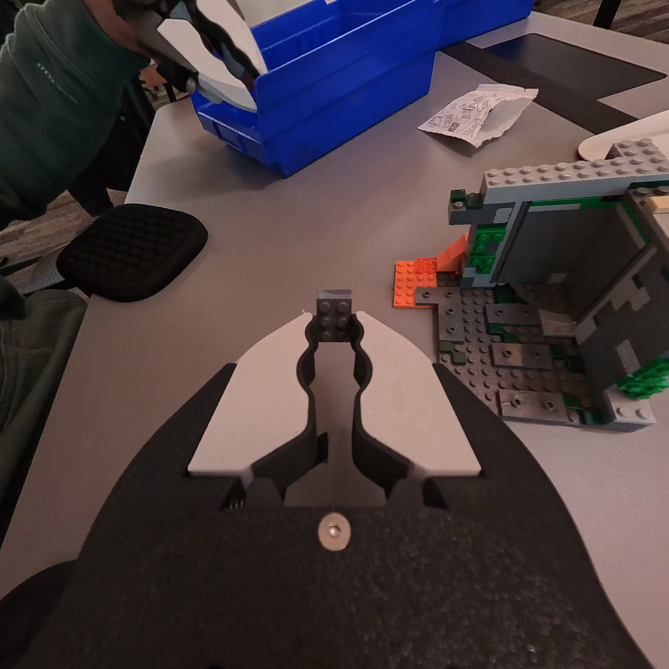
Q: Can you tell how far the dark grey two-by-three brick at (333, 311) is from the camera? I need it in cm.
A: The dark grey two-by-three brick at (333, 311) sits about 13cm away.
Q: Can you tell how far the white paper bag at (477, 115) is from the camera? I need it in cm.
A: The white paper bag at (477, 115) sits about 31cm away.
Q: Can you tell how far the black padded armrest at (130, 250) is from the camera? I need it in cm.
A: The black padded armrest at (130, 250) sits about 30cm away.
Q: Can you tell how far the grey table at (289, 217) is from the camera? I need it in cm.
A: The grey table at (289, 217) sits about 31cm away.
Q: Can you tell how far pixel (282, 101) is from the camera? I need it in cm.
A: Pixel (282, 101) sits about 29cm away.
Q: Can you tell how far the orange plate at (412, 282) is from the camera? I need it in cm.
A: The orange plate at (412, 282) sits about 23cm away.
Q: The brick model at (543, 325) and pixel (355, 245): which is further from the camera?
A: The more distant is pixel (355, 245).
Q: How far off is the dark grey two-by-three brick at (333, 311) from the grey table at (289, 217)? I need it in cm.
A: Estimated: 22cm.
